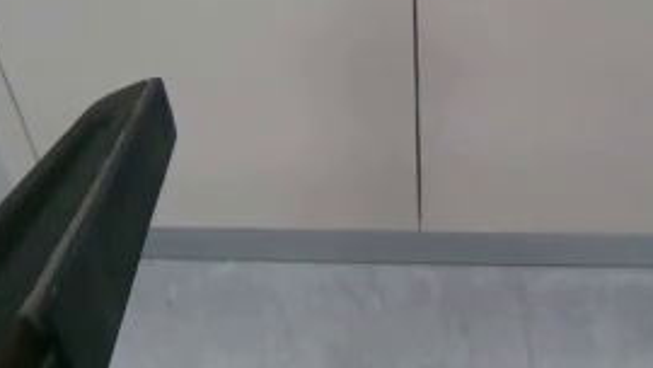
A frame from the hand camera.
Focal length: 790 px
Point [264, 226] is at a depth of 88cm.
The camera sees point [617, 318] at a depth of 89cm.
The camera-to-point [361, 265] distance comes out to 97cm.
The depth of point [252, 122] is 78cm.
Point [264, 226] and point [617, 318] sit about 42cm from each other.
